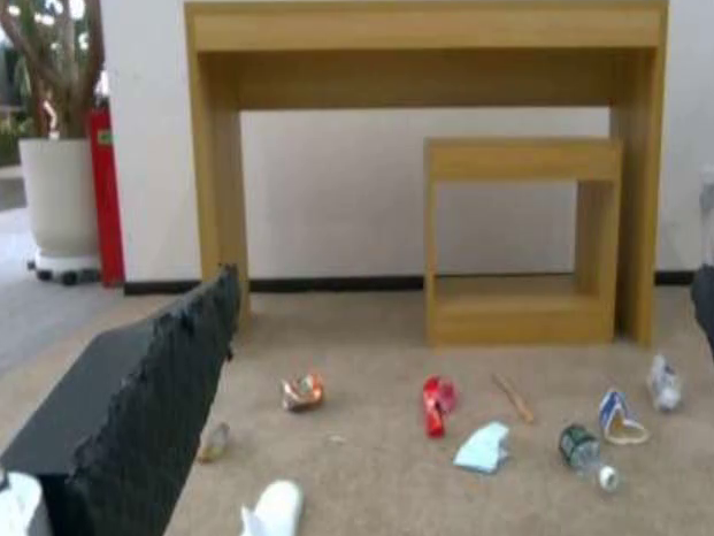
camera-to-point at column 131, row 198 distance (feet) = 8
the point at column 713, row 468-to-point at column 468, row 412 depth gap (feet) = 1
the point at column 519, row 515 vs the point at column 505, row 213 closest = point at column 519, row 515
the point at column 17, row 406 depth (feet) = 5
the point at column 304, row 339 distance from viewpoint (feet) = 6
